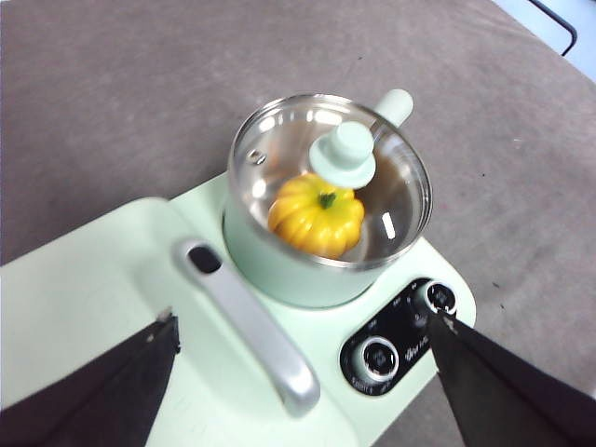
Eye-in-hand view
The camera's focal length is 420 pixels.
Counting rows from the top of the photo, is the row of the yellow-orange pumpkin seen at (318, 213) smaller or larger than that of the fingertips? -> smaller
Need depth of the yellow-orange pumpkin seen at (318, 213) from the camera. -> 32.6cm
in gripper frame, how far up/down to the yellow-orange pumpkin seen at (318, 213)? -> down 3.6cm
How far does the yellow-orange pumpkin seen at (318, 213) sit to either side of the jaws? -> right 0.9cm
